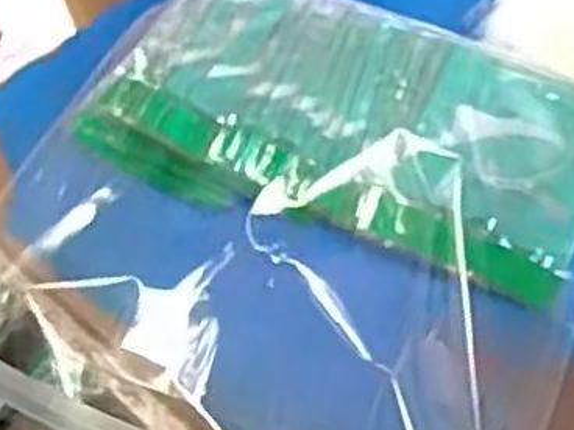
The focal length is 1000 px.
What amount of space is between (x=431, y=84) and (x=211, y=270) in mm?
165

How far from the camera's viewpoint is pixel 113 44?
60.4cm

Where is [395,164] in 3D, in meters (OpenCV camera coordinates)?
(0.057, -0.027, 0.546)

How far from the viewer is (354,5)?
0.606 metres

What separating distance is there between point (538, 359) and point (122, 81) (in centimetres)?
27.3

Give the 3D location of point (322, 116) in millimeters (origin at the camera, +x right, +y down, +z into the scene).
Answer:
(19, -55, 566)

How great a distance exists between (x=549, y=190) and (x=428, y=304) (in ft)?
0.328

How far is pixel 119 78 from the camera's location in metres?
0.576

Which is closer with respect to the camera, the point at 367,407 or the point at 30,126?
the point at 367,407

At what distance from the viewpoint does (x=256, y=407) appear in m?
0.490

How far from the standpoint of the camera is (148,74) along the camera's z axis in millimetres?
573

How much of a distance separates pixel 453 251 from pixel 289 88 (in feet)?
0.448

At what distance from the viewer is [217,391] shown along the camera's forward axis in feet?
1.621

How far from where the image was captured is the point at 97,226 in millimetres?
531

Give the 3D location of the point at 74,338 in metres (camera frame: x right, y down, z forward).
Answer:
(-0.115, 0.067, 0.531)

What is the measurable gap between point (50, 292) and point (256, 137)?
0.141m

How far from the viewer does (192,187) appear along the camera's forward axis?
543 mm

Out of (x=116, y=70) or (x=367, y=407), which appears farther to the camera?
(x=116, y=70)

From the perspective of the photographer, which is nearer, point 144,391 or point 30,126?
point 144,391

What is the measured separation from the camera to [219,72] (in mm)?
575

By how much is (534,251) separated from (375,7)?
0.600ft
